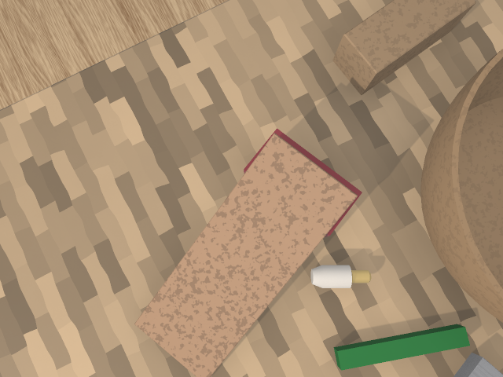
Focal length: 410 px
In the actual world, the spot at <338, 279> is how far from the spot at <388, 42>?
about 16cm

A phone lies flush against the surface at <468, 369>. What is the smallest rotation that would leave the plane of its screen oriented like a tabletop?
about 89 degrees

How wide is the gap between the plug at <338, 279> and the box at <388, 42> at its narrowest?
about 13cm

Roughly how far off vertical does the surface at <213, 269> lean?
about 71 degrees

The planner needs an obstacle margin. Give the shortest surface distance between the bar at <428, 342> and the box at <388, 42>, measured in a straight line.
about 17cm

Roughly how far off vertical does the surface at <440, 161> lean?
about 3 degrees

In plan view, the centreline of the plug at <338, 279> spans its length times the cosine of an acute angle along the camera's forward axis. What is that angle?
about 88 degrees

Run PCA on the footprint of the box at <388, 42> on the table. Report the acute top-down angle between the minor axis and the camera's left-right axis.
about 52 degrees

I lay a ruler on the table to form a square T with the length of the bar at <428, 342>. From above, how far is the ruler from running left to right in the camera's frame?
about 78 degrees

